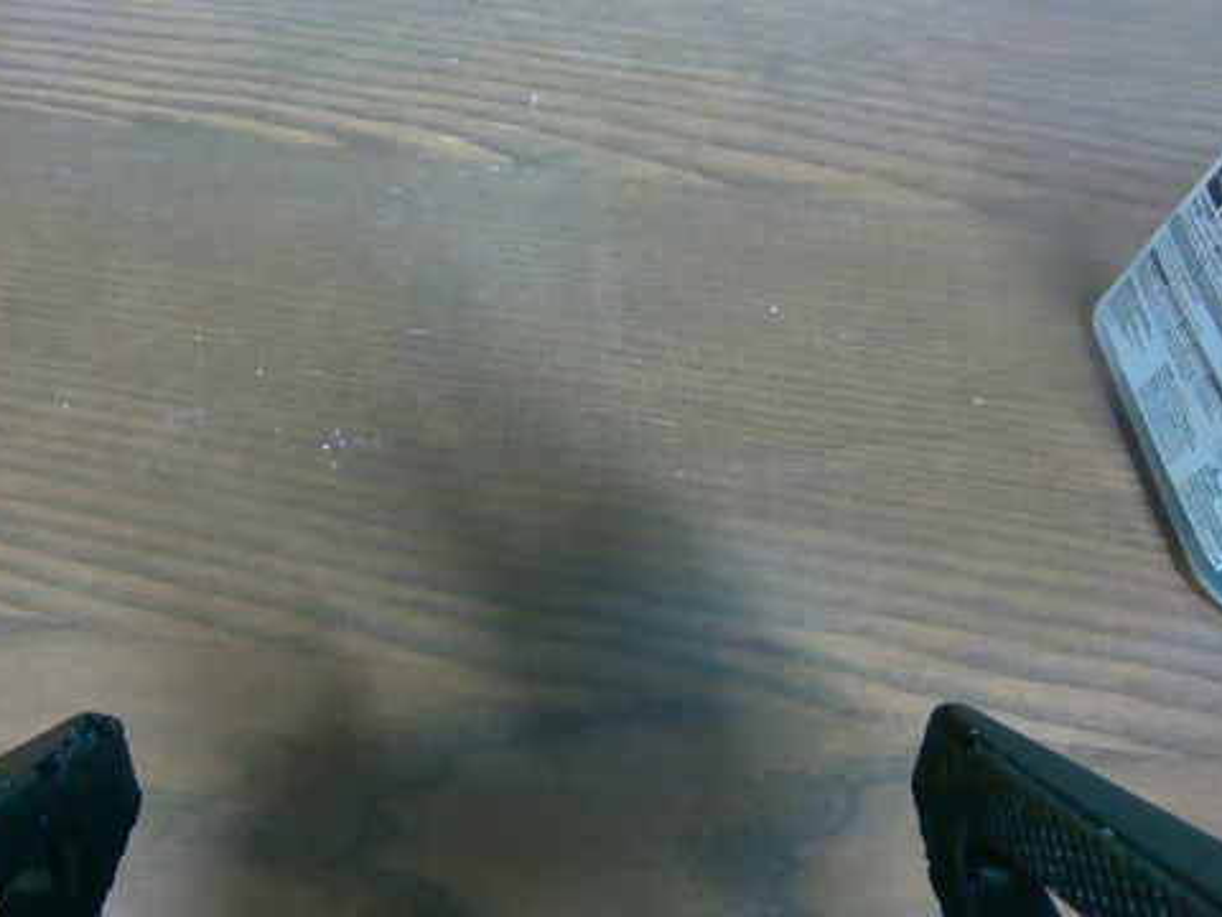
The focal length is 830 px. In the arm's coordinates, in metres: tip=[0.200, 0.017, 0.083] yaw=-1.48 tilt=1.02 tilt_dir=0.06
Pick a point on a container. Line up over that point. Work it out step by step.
Container: at (1202, 317)
Where the gripper would land: (480, 858)
Error right in the image ≈ 0.181 m
Error up in the image ≈ 0.120 m
Image right, in the arm's axes = (cos(yaw), sin(yaw)) = (cos(-1.48), sin(-1.48)) = (0.091, -0.996)
Image up, in the arm's axes = (-sin(yaw), cos(yaw)) = (0.996, 0.091)
Move = error right × image right + error up × image up = 0.181 × (0.091, -0.996) + 0.120 × (0.996, 0.091) = (0.136, -0.169) m
Goal = tip + move = (0.200, 0.017) + (0.136, -0.169) = (0.336, -0.152) m
Distance to move = √(0.136² + (-0.169)²) = 0.217 m
Lined up to begin with (within 0.02 m)? 0.217 ≥ 0.02, so no
